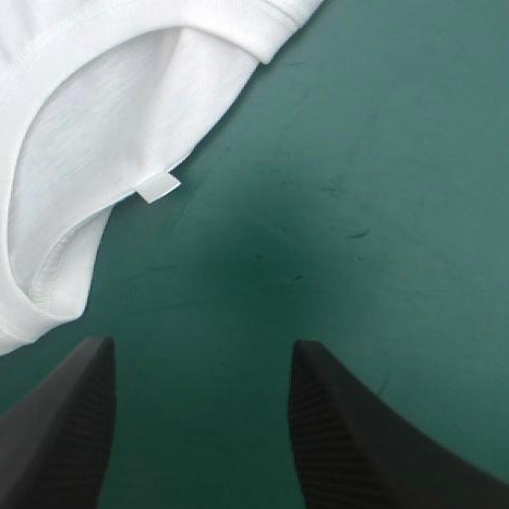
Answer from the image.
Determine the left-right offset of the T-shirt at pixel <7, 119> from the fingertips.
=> left 88mm
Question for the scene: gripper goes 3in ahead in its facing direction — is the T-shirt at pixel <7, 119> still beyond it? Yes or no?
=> yes
